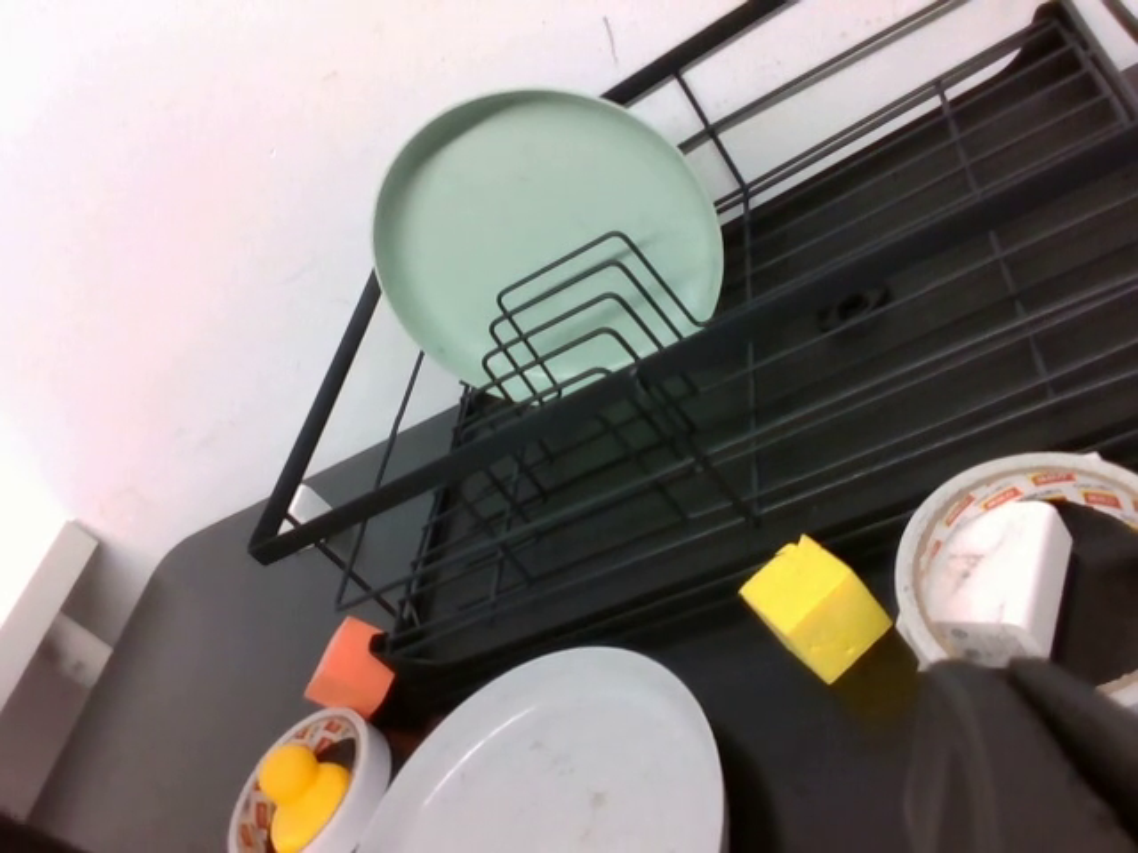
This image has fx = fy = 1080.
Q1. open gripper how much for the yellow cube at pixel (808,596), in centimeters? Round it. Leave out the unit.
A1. 5

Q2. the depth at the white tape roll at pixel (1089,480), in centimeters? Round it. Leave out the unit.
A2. 39

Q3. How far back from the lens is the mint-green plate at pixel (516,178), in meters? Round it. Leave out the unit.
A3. 0.56

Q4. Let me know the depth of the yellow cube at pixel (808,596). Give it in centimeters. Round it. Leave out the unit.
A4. 42

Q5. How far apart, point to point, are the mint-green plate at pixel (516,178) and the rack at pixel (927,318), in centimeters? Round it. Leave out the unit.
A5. 22

